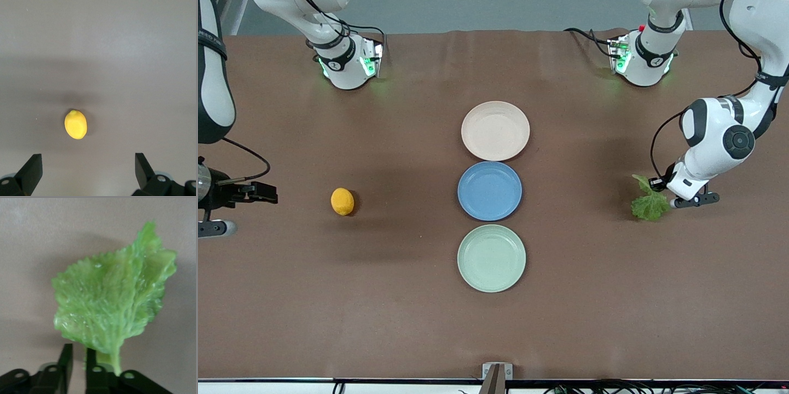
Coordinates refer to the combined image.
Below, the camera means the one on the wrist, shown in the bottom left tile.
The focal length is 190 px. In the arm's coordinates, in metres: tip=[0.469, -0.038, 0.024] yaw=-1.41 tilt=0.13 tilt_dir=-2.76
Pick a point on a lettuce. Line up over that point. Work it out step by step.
Lettuce: pixel (114, 303)
Going straight down, the gripper lands at: (80, 345)
Gap right in the picture ≈ 0.028 m
Gap up in the picture ≈ 0.058 m
Picture right, in the arm's axes = (cos(yaw), sin(yaw)) = (cos(-1.41), sin(-1.41)) = (0.160, -0.987)
Picture up, in the arm's axes = (-sin(yaw), cos(yaw)) = (0.987, 0.160)
Move = gap right · picture right + gap up · picture up = 0.028 · (0.160, -0.987) + 0.058 · (0.987, 0.160) = (0.062, -0.018) m
New position = tip + move = (0.469, -0.038) + (0.062, -0.018) = (0.531, -0.056) m
Length of the move = √(0.062² + (-0.018)²) = 0.065 m
Lined up to begin with (within 0.02 m)? 0.065 ≥ 0.02, so no
